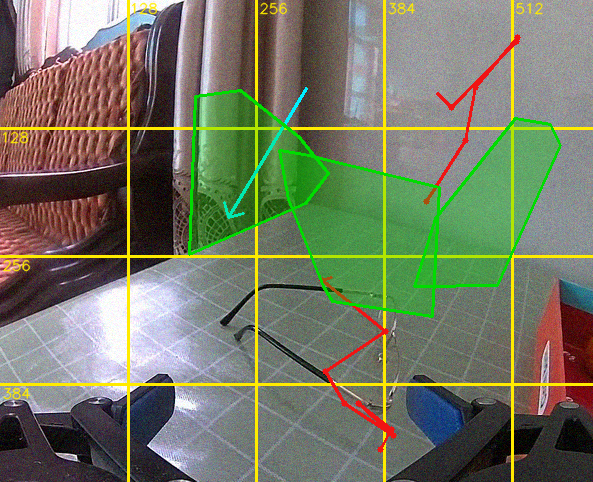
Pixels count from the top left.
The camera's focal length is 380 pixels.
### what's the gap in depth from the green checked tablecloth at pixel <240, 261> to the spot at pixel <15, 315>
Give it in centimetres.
~11.1 cm.

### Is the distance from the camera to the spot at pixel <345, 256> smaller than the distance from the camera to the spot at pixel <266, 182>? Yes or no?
Yes.

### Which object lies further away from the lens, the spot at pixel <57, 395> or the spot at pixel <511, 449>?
The spot at pixel <57, 395>.

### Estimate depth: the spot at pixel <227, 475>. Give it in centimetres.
~15.8 cm.

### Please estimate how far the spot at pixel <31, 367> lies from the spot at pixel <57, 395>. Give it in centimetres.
~4.1 cm.

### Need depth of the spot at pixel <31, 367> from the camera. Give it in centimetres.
~20.8 cm.

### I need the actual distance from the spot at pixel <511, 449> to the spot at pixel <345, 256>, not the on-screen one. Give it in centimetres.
~35.0 cm.

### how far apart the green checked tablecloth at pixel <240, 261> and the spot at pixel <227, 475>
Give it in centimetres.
~25.2 cm.

